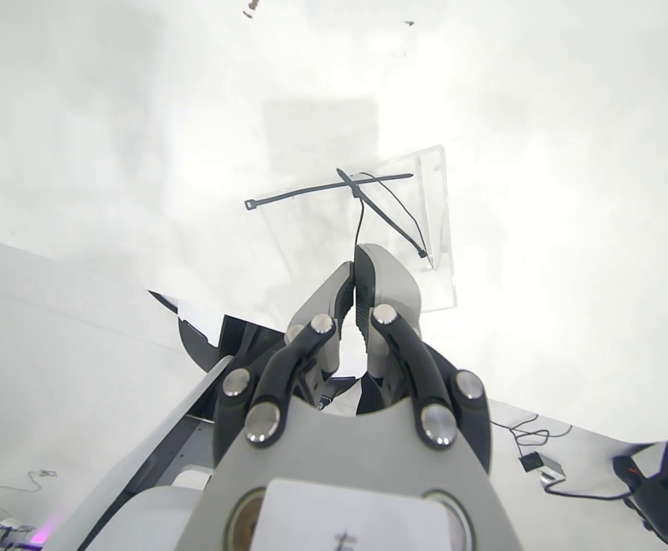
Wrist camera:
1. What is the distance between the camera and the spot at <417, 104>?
130 millimeters
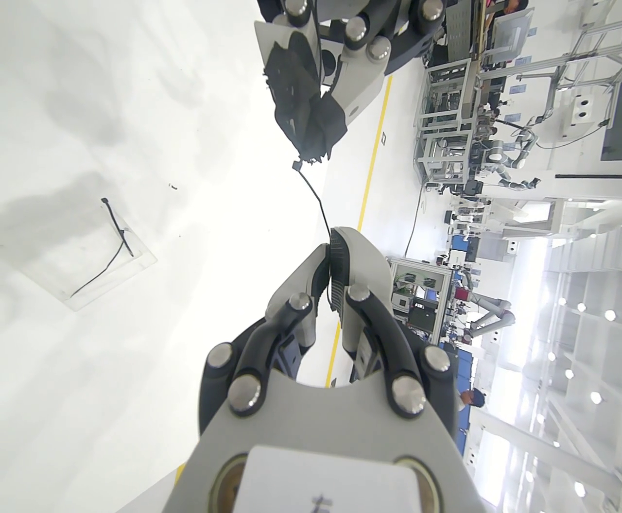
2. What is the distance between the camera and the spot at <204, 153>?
363 millimeters
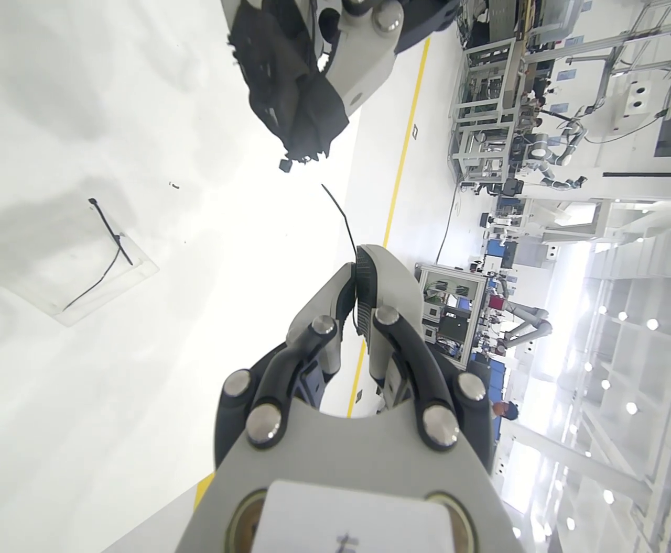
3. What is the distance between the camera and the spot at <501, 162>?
3724 millimeters
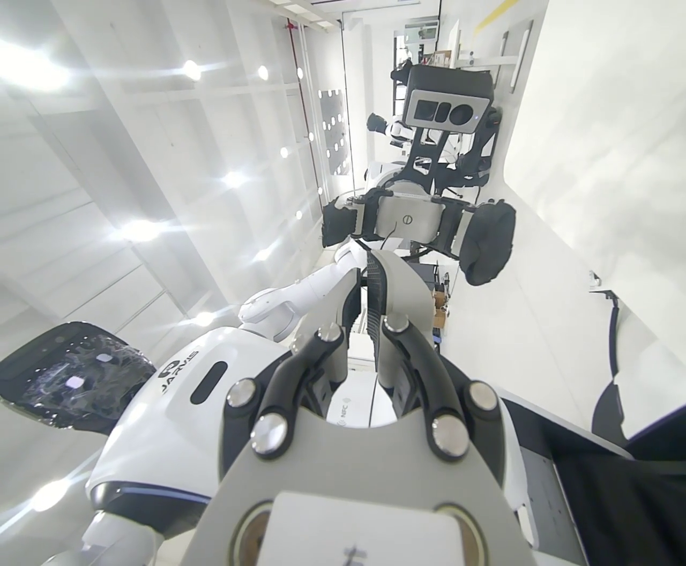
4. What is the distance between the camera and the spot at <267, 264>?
5617 millimeters
